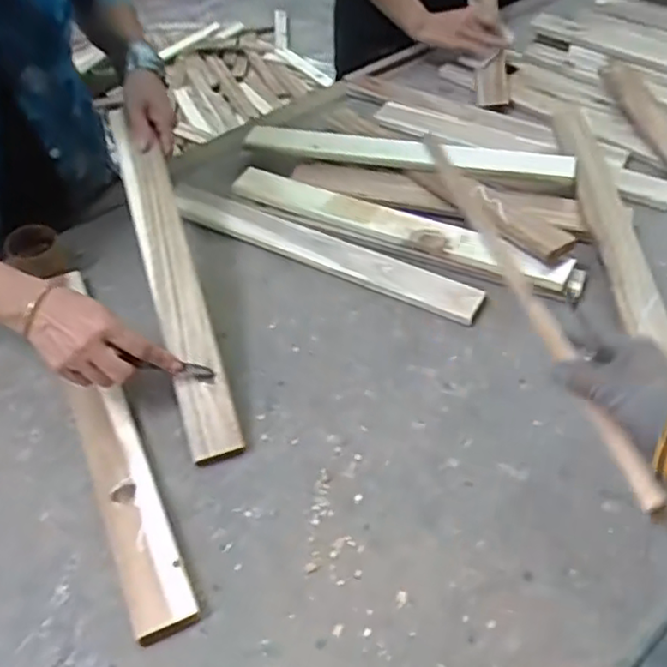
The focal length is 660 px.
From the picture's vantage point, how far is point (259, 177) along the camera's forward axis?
894 millimetres

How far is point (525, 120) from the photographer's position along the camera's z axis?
1.047m

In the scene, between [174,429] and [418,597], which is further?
[174,429]

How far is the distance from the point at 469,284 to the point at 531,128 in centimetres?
36.2

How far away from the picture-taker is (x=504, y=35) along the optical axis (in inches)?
43.87

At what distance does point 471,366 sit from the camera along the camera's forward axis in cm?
72.0

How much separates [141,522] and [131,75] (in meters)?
0.549

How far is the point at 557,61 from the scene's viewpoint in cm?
114.4

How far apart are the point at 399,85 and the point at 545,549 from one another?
800 millimetres

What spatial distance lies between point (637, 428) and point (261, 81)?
2.342 meters

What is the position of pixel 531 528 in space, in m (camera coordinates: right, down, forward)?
(0.176, 0.173, 0.591)

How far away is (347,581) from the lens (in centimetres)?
56.0

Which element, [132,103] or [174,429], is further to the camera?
[132,103]

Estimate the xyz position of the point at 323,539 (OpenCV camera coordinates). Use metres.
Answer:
(-0.009, 0.182, 0.587)

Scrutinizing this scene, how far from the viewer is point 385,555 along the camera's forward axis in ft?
1.896

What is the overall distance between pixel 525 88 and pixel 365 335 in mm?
606

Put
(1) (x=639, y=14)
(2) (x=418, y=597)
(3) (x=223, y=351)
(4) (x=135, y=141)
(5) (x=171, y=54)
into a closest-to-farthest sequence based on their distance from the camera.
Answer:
(2) (x=418, y=597) → (3) (x=223, y=351) → (4) (x=135, y=141) → (1) (x=639, y=14) → (5) (x=171, y=54)

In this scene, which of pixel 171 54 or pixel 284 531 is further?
pixel 171 54

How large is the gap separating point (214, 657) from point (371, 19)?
3.278 feet

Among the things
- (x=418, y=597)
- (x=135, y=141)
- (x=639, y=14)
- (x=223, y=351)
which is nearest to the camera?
(x=418, y=597)

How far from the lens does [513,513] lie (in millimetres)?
600

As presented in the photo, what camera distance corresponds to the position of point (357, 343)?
74.0 centimetres

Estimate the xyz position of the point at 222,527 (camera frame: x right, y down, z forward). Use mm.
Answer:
(-100, 174, 596)
